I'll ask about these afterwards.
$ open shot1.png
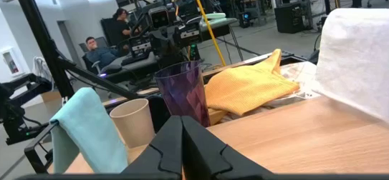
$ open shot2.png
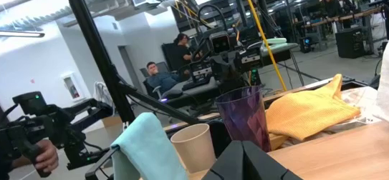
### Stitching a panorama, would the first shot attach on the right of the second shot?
yes

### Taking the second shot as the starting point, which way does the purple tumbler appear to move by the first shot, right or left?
left

